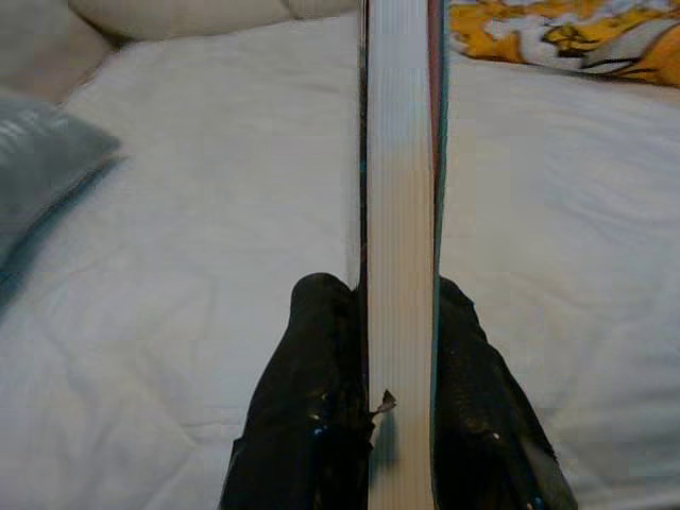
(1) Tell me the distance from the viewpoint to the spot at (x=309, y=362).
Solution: The depth is 6.6cm.
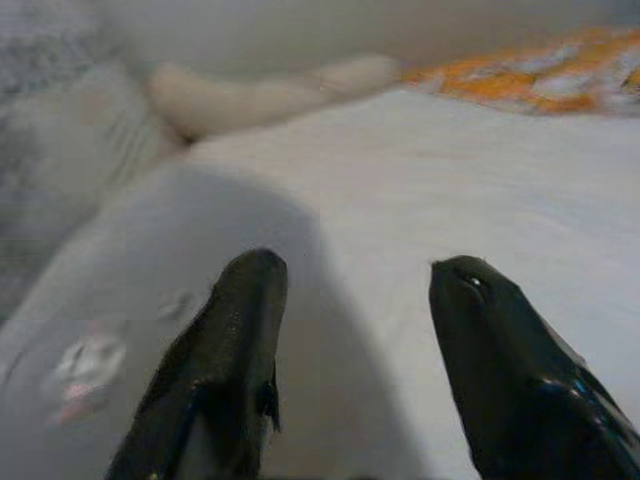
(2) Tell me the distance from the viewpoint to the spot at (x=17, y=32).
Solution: The depth is 54.3cm.
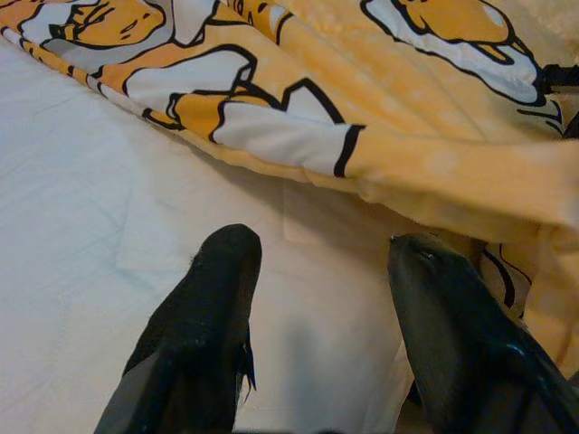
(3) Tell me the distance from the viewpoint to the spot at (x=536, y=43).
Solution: The depth is 35.9cm.
